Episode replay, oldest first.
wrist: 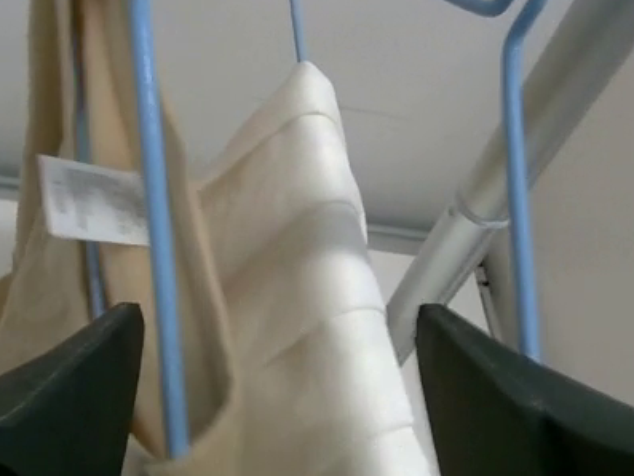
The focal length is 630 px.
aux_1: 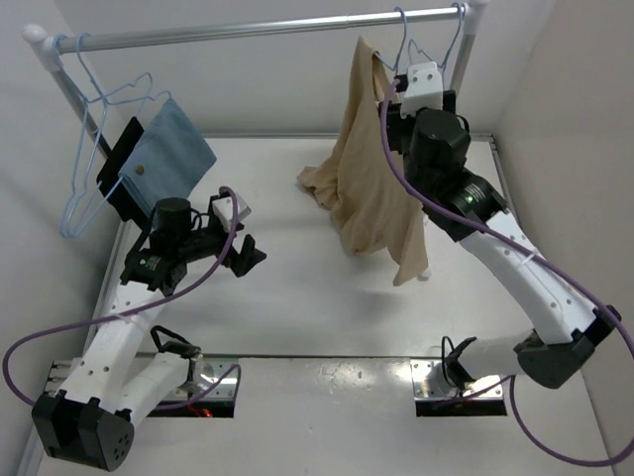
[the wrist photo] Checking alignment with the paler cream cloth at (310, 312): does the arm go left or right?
right

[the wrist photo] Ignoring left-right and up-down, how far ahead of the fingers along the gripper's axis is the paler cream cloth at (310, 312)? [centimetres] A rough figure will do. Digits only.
5

